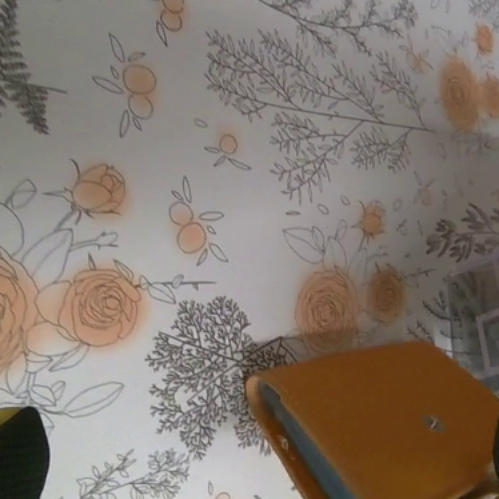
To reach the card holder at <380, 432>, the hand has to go right.
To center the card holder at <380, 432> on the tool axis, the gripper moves 4.2 centimeters right and 7.3 centimeters down.
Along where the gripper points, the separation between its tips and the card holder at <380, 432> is 6.9 centimeters.
